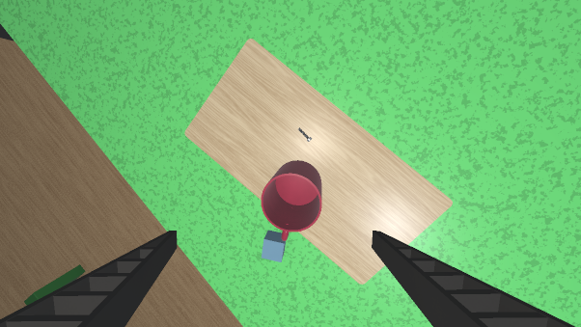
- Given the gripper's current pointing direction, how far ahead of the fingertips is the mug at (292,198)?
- 327 millimetres
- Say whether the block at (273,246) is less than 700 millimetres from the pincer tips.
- yes
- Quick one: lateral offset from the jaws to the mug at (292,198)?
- right by 45 millimetres
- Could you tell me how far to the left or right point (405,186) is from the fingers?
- right by 239 millimetres
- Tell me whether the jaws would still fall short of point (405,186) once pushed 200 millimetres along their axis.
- yes
